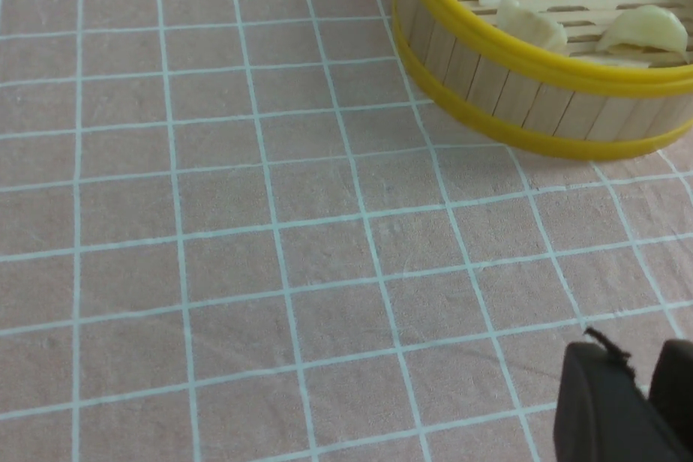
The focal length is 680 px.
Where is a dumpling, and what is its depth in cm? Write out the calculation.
Pixel: (644, 24)
Edges: (642, 47), (644, 5)
Apparent size = √((644 − 642)² + (47 − 5)²) = 42 px
True size ≈ 2.7 cm
Depth = focal length × true size ÷ apparent size = 680 × 2.7 ÷ 42 = 43.7 cm
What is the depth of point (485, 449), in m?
0.309
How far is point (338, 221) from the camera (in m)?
0.372
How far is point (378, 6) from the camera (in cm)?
48.2
